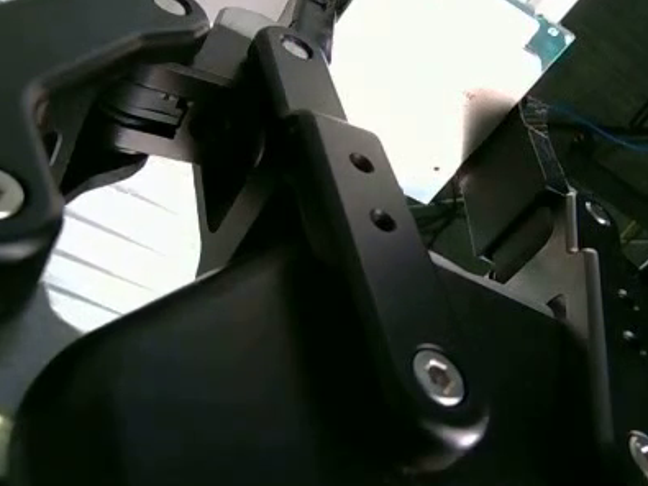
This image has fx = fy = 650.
If you measured from the camera, would the spot at pixel (99,20) or the spot at pixel (410,408) be closer?
spot at pixel (410,408)
Not the pixel distance, the real one: how far is the spot at pixel (410,408) from the spot at pixel (640,138)? I need it in centimetres.
135.0
I need to know: is the spot at pixel (273,183) nearer the camera than the spot at pixel (109,263) is? Write 1 for yes and 0 for no.
1
I want to know how far the spot at pixel (640,138) is from the camera. I need it in centimetres.
124.4
